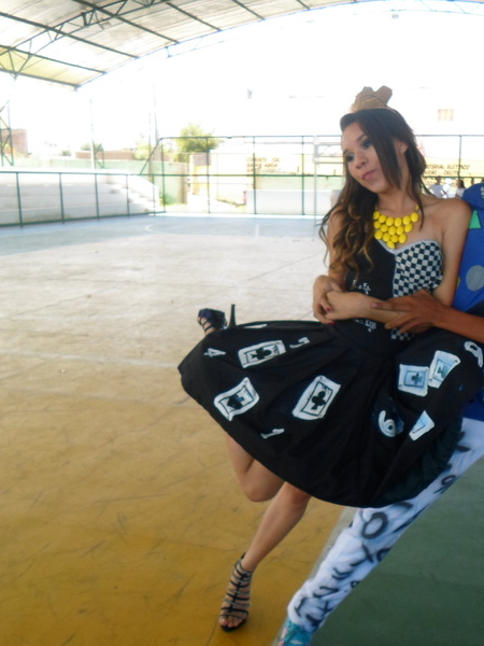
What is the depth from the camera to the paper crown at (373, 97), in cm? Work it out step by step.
Edge pixels: (353, 100), (392, 95)
Actual size across the line of sight ≈ 11.0 cm
Size in pixels = √((392 - 353)² + (100 - 95)²) = 39 px
Focal length ≈ 620 px
Depth = focal length · actual size / size in pixels = 620 · 11.0 / 39 = 174.9 cm
